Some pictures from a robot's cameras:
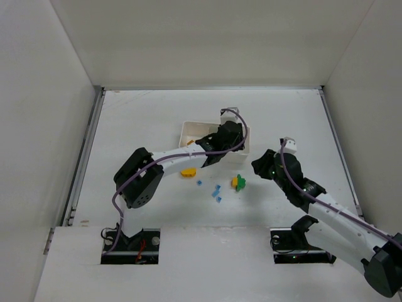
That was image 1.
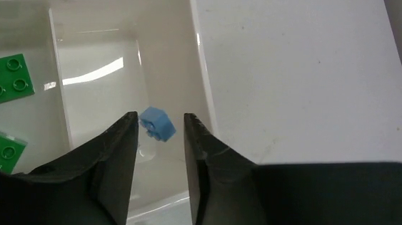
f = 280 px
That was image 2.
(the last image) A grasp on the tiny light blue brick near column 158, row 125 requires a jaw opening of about 23mm.
